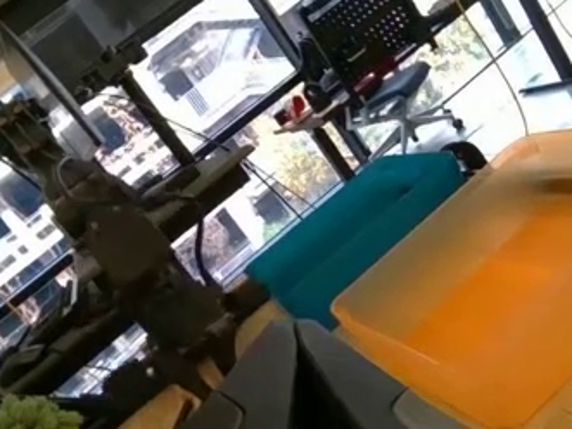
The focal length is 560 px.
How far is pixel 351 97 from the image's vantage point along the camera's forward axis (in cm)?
266.5

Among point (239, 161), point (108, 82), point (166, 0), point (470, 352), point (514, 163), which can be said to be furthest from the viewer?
point (166, 0)

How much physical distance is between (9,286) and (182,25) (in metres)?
1.936

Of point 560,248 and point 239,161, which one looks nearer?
point 560,248

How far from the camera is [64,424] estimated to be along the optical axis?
616mm

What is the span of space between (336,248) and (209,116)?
2904 mm

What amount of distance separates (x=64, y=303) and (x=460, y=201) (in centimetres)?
103.0

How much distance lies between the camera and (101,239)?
0.531 metres

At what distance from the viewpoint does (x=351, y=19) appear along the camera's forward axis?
257.2cm

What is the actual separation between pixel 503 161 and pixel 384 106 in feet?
10.153

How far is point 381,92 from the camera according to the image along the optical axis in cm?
354.5

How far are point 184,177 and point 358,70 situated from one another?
1512mm

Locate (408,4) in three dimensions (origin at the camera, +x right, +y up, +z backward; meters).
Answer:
(0.545, 0.941, -2.620)

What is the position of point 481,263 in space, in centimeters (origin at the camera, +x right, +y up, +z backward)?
(18.2, -4.7, -53.9)

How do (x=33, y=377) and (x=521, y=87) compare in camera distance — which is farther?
(x=521, y=87)

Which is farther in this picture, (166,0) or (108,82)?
(166,0)

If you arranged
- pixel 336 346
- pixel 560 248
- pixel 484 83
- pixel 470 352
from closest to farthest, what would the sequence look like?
pixel 336 346, pixel 470 352, pixel 560 248, pixel 484 83

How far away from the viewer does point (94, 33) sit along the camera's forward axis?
333.2cm

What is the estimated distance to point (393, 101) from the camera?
3564 millimetres

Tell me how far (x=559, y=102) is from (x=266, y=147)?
1671mm

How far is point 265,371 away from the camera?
0.262ft

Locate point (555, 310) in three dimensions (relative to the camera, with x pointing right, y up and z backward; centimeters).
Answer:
(16.2, -5.8, -34.7)

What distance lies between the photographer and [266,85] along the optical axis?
3.604m
